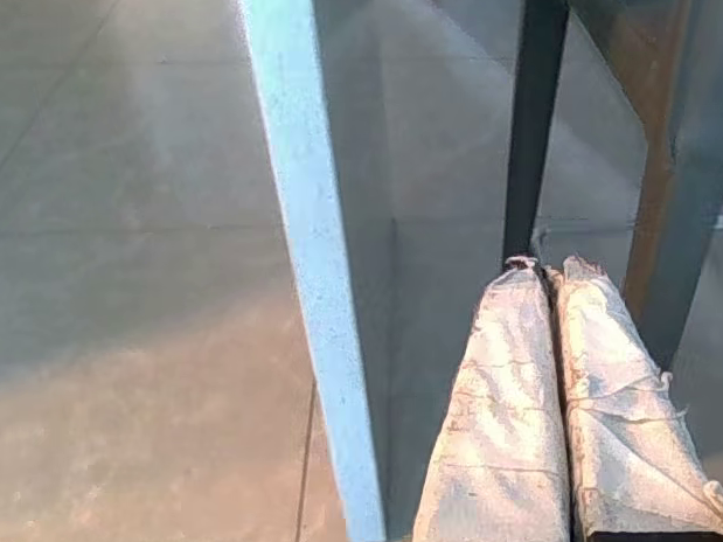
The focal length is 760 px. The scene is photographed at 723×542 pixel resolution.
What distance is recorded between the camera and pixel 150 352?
3.512ft

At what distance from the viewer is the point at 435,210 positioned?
1.286 meters

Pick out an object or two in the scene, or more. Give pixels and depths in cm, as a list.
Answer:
- slab leg (312, 252): 55.8 cm
- stool leg (534, 99): 80.7 cm

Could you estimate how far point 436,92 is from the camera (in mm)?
1590

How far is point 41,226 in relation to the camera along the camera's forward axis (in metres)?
1.314

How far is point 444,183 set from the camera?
1344mm

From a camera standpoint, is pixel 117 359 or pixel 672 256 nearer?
pixel 672 256

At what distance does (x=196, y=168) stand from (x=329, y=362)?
86.4 centimetres

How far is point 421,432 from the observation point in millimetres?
936

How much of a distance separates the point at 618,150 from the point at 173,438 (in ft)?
3.045

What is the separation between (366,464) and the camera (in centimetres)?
72.6

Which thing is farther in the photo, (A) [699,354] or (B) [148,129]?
(B) [148,129]

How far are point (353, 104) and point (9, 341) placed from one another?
70.7 cm

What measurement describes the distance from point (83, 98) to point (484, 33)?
2.847ft

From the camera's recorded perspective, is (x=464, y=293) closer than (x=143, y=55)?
Yes

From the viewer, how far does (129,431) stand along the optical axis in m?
0.969

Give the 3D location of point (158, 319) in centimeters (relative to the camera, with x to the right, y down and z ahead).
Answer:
(-28.1, 7.1, 112.3)

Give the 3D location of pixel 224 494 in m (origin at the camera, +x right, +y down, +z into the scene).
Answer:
(-0.155, 0.258, 0.887)
